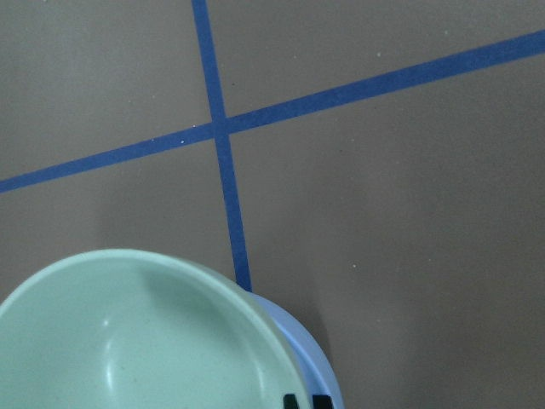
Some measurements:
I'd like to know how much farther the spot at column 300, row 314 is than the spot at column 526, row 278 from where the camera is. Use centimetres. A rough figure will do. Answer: 4 centimeters.
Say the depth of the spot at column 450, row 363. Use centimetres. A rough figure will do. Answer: 20 centimeters.
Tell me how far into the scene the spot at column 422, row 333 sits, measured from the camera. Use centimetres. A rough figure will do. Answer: 20 centimeters.
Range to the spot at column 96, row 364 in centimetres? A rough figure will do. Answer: 19 centimeters.
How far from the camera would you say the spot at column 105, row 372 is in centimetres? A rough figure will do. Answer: 19 centimeters.
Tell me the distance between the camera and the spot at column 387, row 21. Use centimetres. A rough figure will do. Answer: 20 centimeters.
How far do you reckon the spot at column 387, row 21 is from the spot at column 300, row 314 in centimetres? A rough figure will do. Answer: 16 centimeters.
